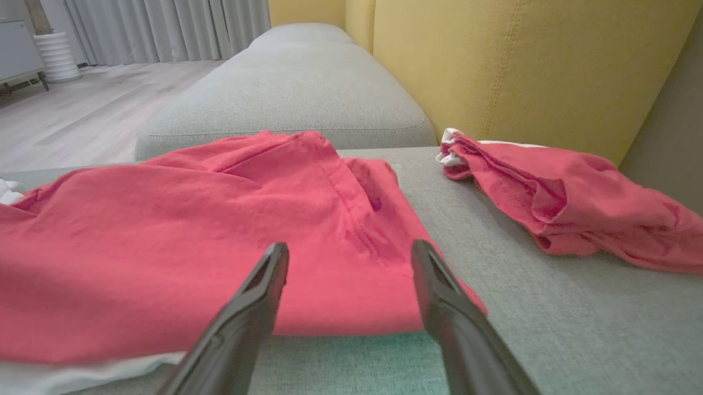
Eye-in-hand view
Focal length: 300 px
Which of pixel [71, 145] or pixel [597, 346] is the shorter distance from the camera? Tell me briefly.
The nearer to the camera, of pixel [71, 145] and pixel [597, 346], is pixel [597, 346].
What's the camera's distance to pixel [612, 320] in centimeters? No need to be exact. Tell me briefly.
In this image, the depth of pixel [612, 320] is roughly 16 centimetres.
How much further away from here is pixel [246, 36] than pixel [387, 24] in centimeters? No need to be exact. Tell me briefly.
The additional distance from the camera to pixel [246, 36], beyond pixel [387, 24], is 212 centimetres.
camera to pixel [686, 276] distance pls
In centimeters, please. No need to be exact. Tell me briefly.
Pixel [686, 276] has a depth from the camera of 19 centimetres.
So how far away from us is pixel [441, 393] in this picture in centimeters? No need to be exact. Tell me briefly.
Pixel [441, 393] has a depth from the camera of 12 centimetres.
What's the as-the-crow-flies distance from pixel [612, 320] to pixel [441, 393] in centimeters? No need to be exact. Tell me briefly.
Straight-line distance, pixel [612, 320] to pixel [441, 393]: 11 centimetres.
